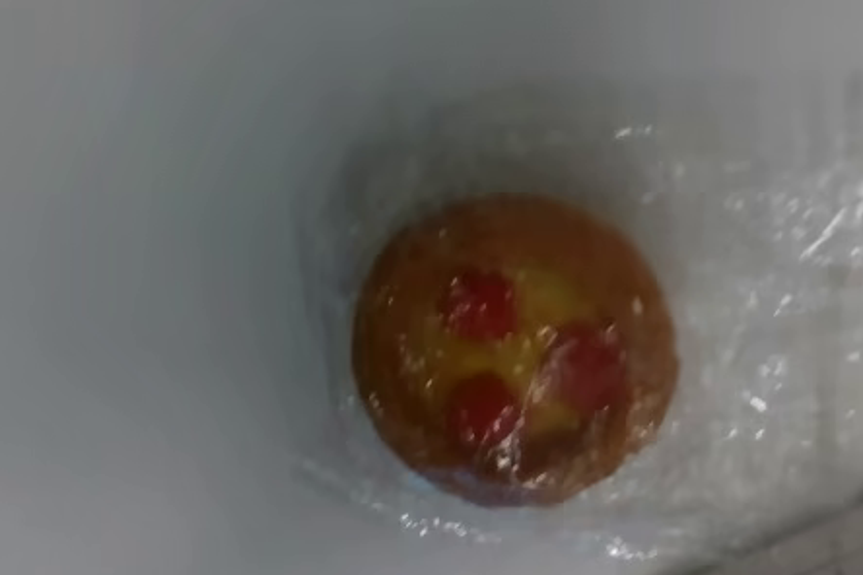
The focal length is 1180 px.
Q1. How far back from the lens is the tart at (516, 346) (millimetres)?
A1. Roughly 257 millimetres.

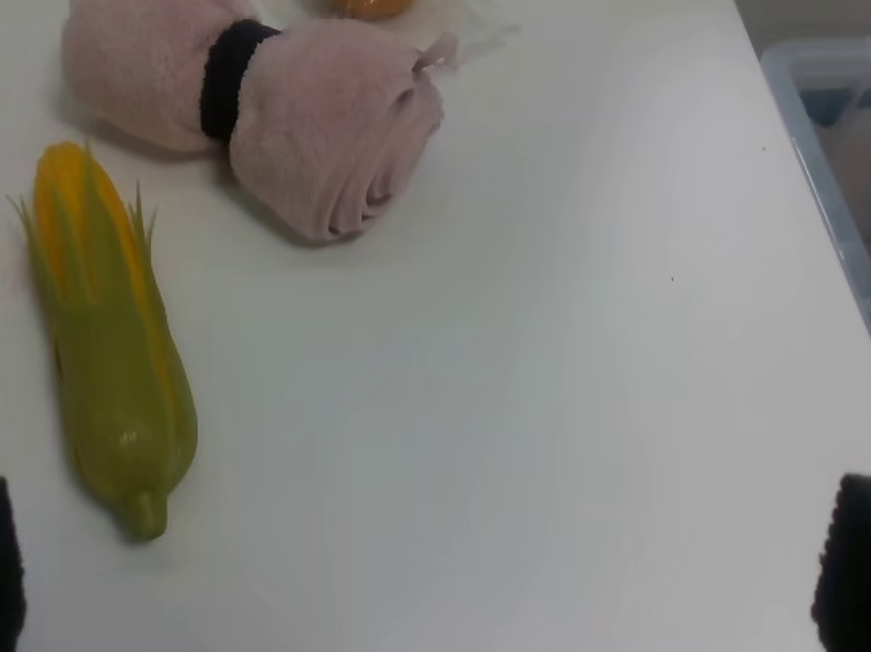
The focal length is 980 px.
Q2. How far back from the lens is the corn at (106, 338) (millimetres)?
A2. Roughly 388 millimetres.

